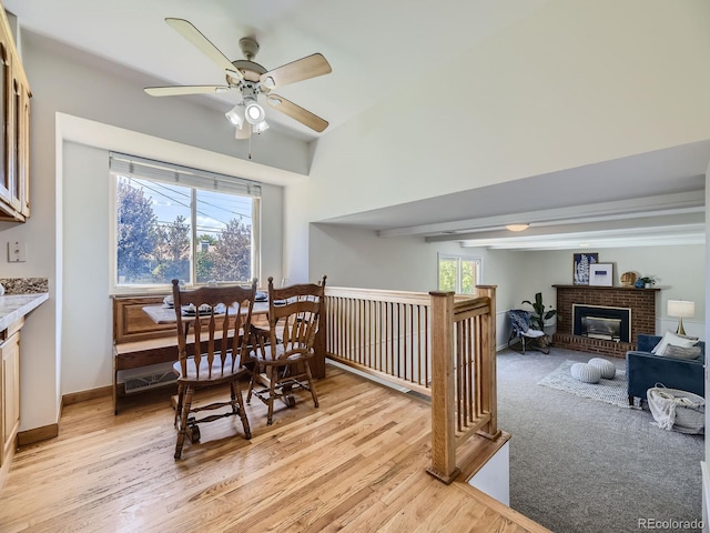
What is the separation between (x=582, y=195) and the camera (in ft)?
7.57

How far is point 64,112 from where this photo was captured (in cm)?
207

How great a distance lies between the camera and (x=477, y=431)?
6.73 ft

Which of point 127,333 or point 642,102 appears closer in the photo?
point 642,102

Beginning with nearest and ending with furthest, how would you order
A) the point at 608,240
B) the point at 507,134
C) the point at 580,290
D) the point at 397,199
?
the point at 507,134 → the point at 397,199 → the point at 608,240 → the point at 580,290

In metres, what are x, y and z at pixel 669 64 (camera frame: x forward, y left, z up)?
(1.35, -1.48, 0.94)

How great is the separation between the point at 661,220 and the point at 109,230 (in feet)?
18.2

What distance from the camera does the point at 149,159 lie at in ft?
9.79

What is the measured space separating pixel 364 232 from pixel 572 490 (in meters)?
3.57

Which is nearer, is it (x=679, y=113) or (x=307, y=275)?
(x=679, y=113)

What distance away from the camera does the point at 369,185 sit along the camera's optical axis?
2791mm

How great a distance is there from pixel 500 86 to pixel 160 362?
3.55m

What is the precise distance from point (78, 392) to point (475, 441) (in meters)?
3.41

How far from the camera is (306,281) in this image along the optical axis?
11.8 ft

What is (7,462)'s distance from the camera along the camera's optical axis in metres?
1.61

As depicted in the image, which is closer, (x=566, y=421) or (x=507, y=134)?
(x=507, y=134)

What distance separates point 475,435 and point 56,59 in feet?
13.2

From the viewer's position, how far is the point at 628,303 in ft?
22.3

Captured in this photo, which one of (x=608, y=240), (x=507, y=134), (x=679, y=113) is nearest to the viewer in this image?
(x=679, y=113)

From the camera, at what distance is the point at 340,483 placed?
158cm

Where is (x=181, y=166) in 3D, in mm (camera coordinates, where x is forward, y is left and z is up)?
(3174, 1915, 1107)

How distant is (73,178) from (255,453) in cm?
286

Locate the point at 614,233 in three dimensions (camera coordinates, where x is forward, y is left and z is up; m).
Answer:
(3.94, -3.55, 0.45)
